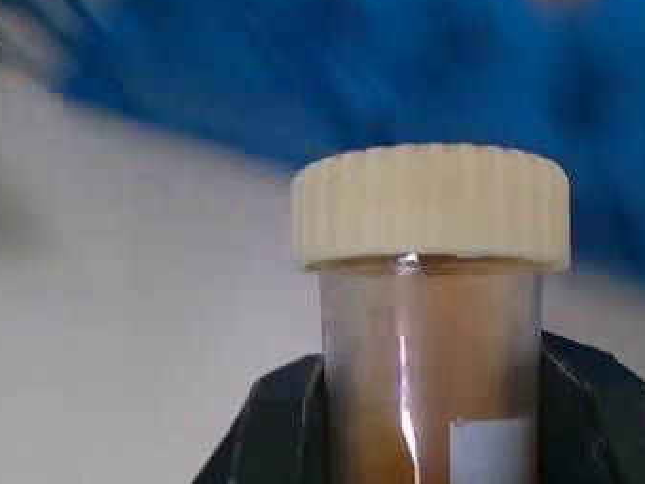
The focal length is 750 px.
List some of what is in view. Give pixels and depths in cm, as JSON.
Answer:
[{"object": "brown-filled test tube", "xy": [425, 477], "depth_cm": 7.5}]

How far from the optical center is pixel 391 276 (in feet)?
0.258

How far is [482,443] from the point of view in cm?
7.6

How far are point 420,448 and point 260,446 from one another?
17 millimetres

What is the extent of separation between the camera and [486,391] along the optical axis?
0.253ft

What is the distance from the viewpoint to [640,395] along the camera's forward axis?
0.243ft

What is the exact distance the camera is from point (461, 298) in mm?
77

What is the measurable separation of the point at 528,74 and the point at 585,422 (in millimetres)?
106

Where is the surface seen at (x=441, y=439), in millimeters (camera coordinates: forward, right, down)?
(76, 12, 20)

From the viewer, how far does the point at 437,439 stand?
0.076 m

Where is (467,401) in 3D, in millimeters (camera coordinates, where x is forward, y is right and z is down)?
(76, 15, 17)

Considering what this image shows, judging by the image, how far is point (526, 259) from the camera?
0.258 ft

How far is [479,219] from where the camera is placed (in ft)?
0.249
